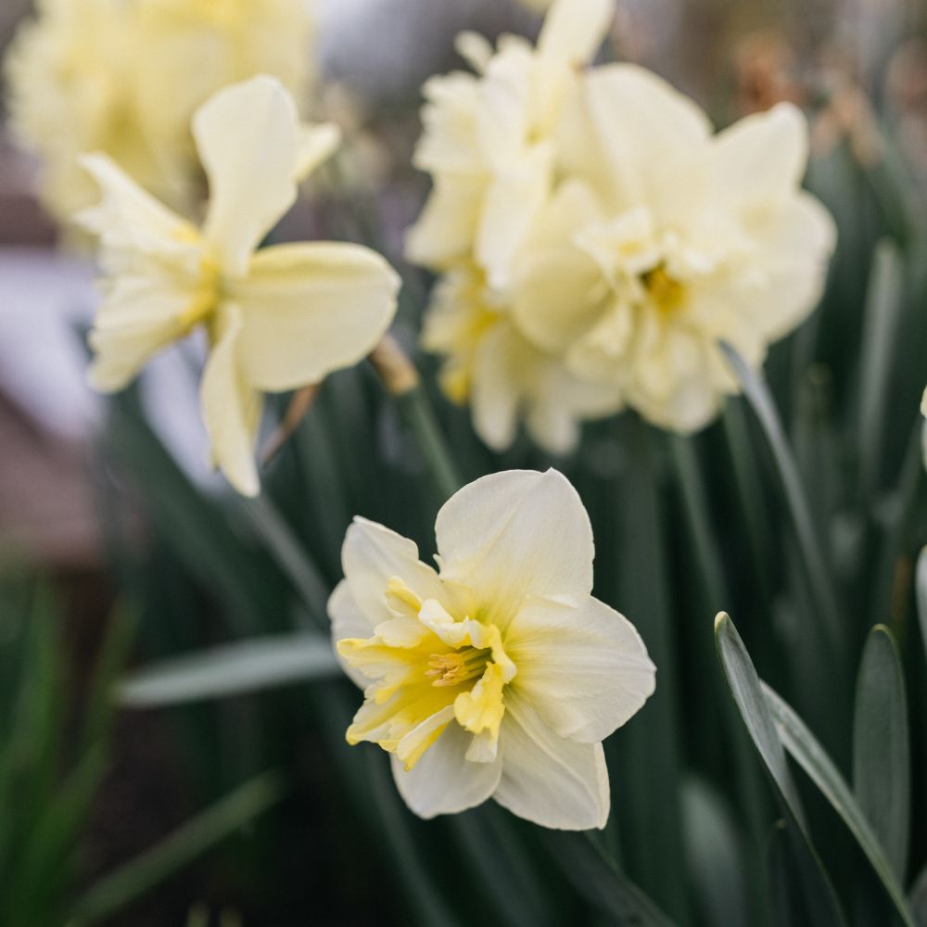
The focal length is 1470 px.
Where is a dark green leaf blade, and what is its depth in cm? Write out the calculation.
Pixel: (882, 747)
Opposite edges: (877, 627), (899, 881)
Size in the image = √((899 − 877)² + (881 − 627)²) = 255 px
True size ≈ 5.6 cm
Depth = focal length × true size / size in the image = 1470 × 5.6 / 255 = 32.3 cm
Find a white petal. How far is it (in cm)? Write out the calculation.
Pixel: (247, 164)
Opposite edges: (237, 275), (256, 77)
Size in the image = √((256 − 237)² + (275 − 77)²) = 199 px
True size ≈ 4.8 cm
Depth = focal length × true size / size in the image = 1470 × 4.8 / 199 = 35.5 cm
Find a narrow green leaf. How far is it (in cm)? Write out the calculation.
Pixel: (793, 491)
Opposite edges: (726, 344), (840, 639)
Size in the image = √((840 − 726)² + (639 − 344)²) = 316 px
True size ≈ 8.0 cm
Depth = focal length × true size / size in the image = 1470 × 8.0 / 316 = 37.2 cm
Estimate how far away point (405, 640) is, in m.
0.29
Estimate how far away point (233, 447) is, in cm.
35.5
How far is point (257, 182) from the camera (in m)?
0.35
